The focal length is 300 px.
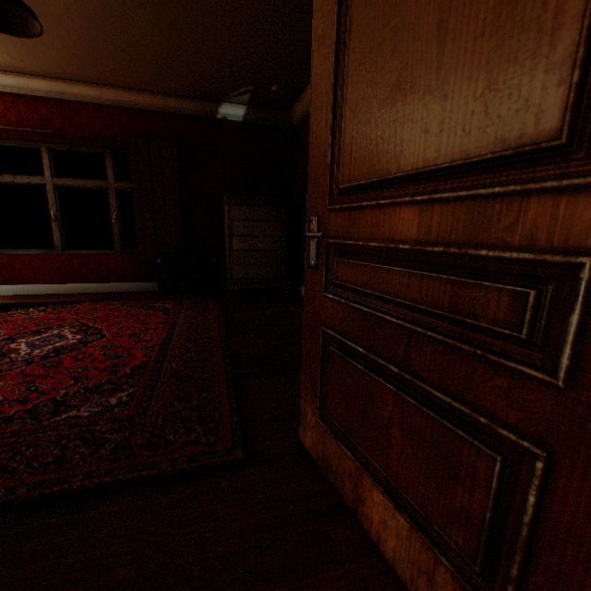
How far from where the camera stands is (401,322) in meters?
0.90

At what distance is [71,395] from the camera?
1.95 meters

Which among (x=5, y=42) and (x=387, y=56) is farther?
(x=5, y=42)

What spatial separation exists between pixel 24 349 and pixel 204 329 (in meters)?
1.57

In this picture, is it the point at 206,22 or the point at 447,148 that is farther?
the point at 206,22

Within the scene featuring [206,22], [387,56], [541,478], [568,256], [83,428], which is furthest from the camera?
[206,22]

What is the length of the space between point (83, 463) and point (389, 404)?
1442 mm

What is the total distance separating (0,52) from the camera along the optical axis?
366cm

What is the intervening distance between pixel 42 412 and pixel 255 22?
3.87 meters

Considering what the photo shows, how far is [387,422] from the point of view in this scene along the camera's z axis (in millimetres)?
991

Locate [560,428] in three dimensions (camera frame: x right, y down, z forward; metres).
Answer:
(0.51, 0.25, 0.57)

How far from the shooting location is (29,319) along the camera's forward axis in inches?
138

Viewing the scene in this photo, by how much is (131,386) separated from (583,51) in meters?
2.50

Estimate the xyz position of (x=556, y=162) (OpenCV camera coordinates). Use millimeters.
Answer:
(484, -246, 548)

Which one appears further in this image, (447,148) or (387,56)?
(387,56)

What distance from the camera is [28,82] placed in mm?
4242

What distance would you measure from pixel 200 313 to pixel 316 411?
2.85 metres

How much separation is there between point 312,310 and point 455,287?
76 cm

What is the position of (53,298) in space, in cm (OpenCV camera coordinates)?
(-379, 5, 462)

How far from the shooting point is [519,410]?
0.63m

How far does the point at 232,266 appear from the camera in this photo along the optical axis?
4.95 metres

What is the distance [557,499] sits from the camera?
0.58m

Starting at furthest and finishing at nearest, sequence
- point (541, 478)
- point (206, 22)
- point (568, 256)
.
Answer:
point (206, 22) → point (541, 478) → point (568, 256)
